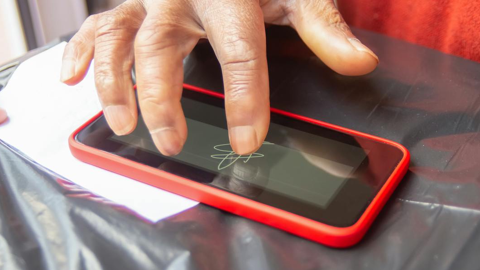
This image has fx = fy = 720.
[INFO] real length of the smartphone: 14.1 cm.
[INFO] the red phone case @ (242, 202) → the smartphone @ (265, 178) length: 1.9 cm.
[INFO] depth to the red phone case: 29.3 cm.
